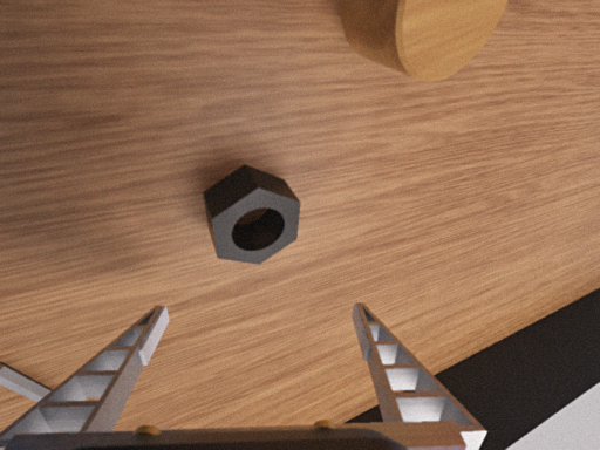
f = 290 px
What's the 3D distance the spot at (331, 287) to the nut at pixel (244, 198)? My estimate is 4.3 inches.
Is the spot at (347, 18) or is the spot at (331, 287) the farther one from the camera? The spot at (331, 287) is deeper.
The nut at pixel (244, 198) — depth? I'd estimate 3.8 inches.
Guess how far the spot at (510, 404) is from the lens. Around 18.8 inches.
